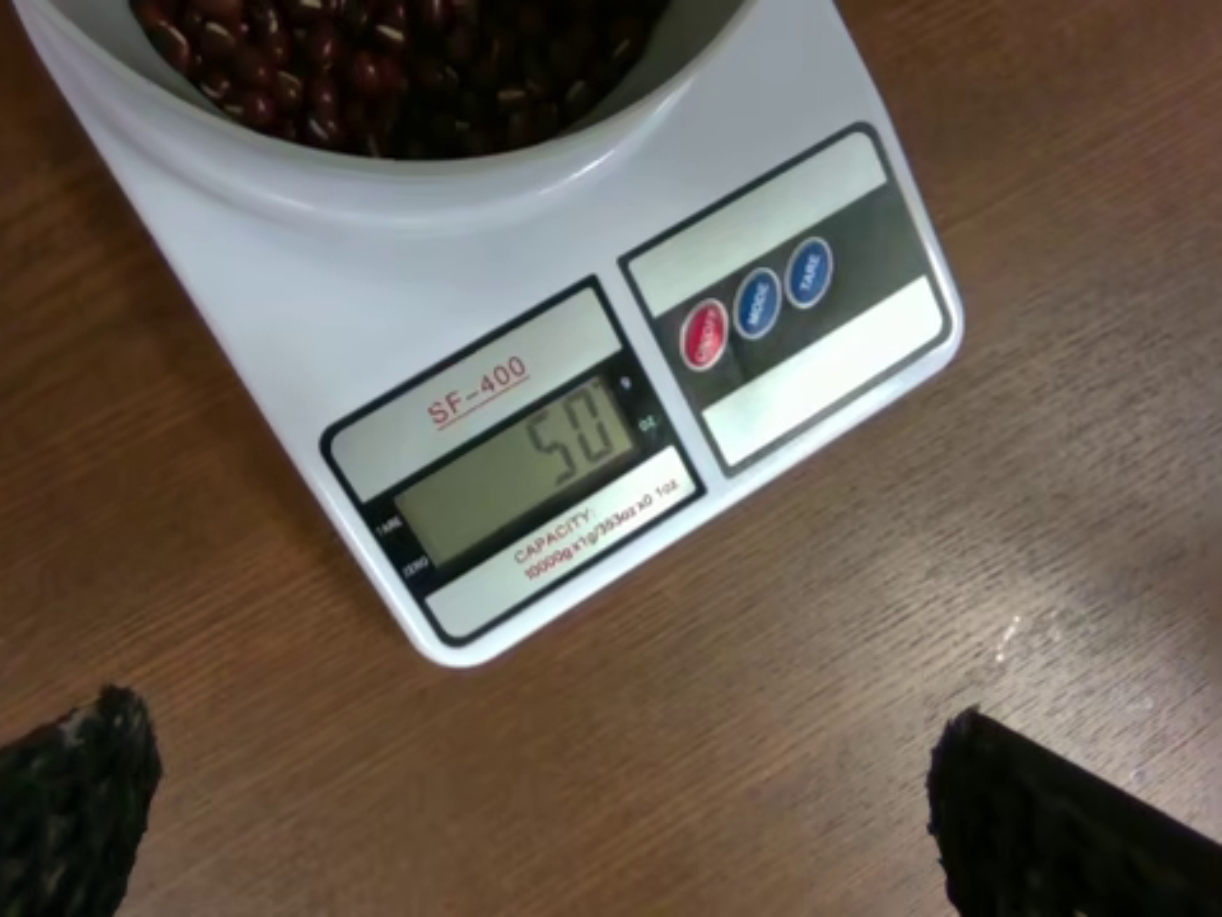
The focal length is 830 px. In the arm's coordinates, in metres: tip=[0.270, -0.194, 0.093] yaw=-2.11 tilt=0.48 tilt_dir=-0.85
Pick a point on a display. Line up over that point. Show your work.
Display: pixel (566, 444)
Going straight down, the gripper lands at: (492, 616)
Gap right in the image ≈ 0.015 m
Gap up in the image ≈ 0.038 m
Image right, in the arm's axes = (cos(yaw), sin(yaw)) = (cos(-2.11), sin(-2.11)) = (-0.513, -0.858)
Image up, in the arm's axes = (-sin(yaw), cos(yaw)) = (0.858, -0.513)
Move = gap right · image right + gap up · image up = 0.015 · (-0.513, -0.858) + 0.038 · (0.858, -0.513) = (0.025, -0.032) m
New position = tip + move = (0.270, -0.194) + (0.025, -0.032) = (0.295, -0.226) m
Length of the move = √(0.025² + (-0.032)²) = 0.041 m
Lined up to begin with (within 0.02 m)? 0.041 ≥ 0.02, so no
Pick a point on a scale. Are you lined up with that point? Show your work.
Scale: pixel (561, 332)
Going straight down, the gripper lands at: (492, 616)
Gap right in the image ≈ 0.013 m
Gap up in the image ≈ 0.062 m
Image right, in the arm's axes = (cos(yaw), sin(yaw)) = (cos(-2.11), sin(-2.11)) = (-0.513, -0.858)
Image up, in the arm's axes = (-sin(yaw), cos(yaw)) = (0.858, -0.513)
Move = gap right · image right + gap up · image up = 0.013 · (-0.513, -0.858) + 0.062 · (0.858, -0.513) = (0.047, -0.043) m
New position = tip + move = (0.270, -0.194) + (0.047, -0.043) = (0.317, -0.237) m
Length of the move = √(0.047² + (-0.043)²) = 0.064 m
Lined up (within 0.02 m)? 0.064 ≥ 0.02, so no
